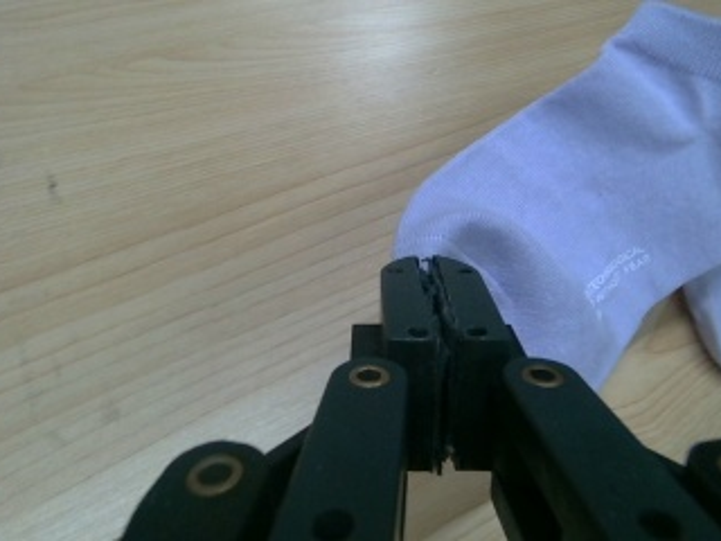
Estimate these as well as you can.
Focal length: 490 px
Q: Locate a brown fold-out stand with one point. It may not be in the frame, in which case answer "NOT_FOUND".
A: NOT_FOUND
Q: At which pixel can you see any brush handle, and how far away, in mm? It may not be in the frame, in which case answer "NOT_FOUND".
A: NOT_FOUND
